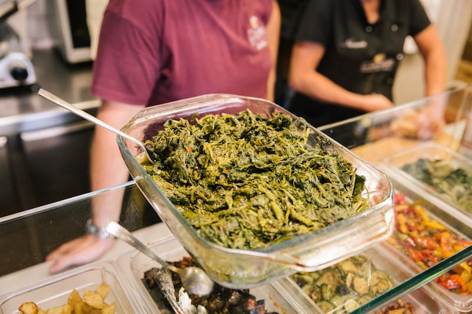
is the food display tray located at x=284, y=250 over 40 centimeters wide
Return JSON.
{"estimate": false}
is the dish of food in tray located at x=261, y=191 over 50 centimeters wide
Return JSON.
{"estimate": false}
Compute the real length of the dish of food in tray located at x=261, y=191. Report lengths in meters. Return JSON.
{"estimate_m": 0.349}
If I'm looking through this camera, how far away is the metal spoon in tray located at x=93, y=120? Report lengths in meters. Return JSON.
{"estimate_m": 0.793}
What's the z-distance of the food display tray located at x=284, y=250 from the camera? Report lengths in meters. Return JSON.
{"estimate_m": 0.676}
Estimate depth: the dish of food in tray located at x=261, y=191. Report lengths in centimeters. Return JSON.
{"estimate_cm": 76.8}
